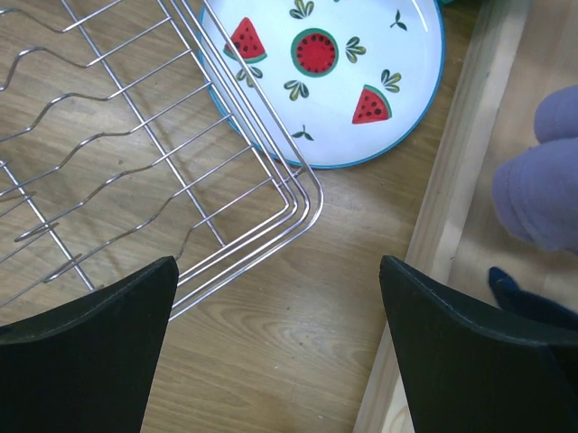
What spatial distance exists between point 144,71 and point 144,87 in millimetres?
14

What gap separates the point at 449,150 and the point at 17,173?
1.230 feet

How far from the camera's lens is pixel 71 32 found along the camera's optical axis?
0.30 m

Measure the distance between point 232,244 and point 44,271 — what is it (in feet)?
0.55

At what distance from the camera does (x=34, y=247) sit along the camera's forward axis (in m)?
0.31

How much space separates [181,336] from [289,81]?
0.25m

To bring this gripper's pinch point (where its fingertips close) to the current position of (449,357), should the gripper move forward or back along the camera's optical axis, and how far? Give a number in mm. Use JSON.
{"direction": "back", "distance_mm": 65}

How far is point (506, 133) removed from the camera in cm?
32.4

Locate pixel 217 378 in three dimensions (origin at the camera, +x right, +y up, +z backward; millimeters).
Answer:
(-68, -147, -324)

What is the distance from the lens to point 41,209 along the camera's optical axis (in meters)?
0.31

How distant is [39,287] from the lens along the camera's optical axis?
309 mm

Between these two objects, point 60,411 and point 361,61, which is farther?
point 361,61

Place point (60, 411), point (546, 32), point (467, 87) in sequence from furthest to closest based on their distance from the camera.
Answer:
point (546, 32)
point (467, 87)
point (60, 411)

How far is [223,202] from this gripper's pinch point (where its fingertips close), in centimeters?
17.8

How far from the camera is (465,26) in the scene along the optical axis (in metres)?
0.32

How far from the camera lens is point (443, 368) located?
87mm

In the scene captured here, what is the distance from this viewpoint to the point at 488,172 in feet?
1.00

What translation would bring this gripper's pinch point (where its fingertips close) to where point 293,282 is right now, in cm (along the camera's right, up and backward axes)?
(0.8, -3.9, -17.4)

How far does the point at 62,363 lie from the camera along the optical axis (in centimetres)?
7.6

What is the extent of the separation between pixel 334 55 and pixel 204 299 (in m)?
0.24

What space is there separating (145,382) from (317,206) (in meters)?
0.23

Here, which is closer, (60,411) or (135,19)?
(60,411)

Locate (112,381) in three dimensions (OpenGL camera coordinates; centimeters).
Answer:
(-4.9, -4.5, -9.7)

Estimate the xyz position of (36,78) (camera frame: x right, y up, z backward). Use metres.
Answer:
(-0.218, 0.120, -0.299)

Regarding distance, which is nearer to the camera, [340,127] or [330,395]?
[340,127]

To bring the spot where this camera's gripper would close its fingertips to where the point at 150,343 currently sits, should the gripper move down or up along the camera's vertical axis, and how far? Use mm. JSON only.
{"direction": "down", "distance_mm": 24}

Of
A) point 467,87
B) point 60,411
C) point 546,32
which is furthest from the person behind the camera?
point 546,32
